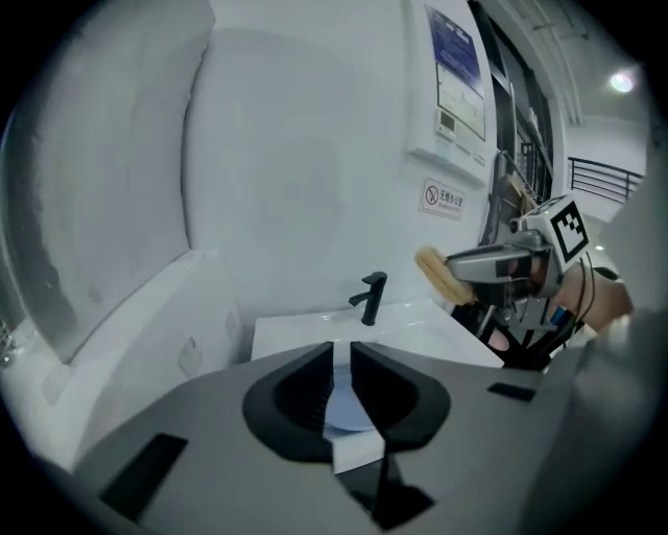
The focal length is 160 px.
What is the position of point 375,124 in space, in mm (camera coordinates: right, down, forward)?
(107, -388, 338)

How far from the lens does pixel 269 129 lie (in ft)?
0.934

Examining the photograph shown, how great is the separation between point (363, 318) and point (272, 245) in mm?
348

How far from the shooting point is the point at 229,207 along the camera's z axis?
329 millimetres

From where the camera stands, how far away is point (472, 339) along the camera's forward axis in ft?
1.503

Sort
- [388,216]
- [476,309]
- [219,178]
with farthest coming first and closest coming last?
1. [476,309]
2. [388,216]
3. [219,178]

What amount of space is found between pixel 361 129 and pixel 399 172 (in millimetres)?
166

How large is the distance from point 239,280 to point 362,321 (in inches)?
15.47

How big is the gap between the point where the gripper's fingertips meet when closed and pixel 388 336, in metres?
0.416

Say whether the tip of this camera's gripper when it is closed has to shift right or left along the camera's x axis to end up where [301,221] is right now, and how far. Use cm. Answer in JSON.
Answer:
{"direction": "left", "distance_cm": 9.9}

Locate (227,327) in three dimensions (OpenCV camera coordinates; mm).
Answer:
(-271, 152, 332)

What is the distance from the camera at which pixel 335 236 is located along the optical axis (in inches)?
17.16

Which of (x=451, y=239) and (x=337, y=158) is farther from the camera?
(x=451, y=239)

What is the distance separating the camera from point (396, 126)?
352 mm

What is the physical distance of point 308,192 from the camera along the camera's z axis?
0.372 meters

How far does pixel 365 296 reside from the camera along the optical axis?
0.427 m

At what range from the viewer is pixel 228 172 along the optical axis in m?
0.297

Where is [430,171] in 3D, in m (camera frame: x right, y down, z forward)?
(0.316, -0.317, 0.435)

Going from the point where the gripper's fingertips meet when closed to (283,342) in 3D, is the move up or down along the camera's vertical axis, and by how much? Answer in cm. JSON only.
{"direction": "down", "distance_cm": 15.1}

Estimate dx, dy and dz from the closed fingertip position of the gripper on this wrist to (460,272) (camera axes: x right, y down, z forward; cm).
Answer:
(13.9, -4.7, 4.8)

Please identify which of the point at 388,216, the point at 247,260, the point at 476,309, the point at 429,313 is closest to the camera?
the point at 247,260

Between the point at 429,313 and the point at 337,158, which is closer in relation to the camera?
the point at 337,158

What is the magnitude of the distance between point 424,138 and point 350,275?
1.563ft

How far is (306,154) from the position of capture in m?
0.333

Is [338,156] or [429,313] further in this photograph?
[429,313]

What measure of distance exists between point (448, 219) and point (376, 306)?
44.8cm

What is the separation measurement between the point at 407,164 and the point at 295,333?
603mm
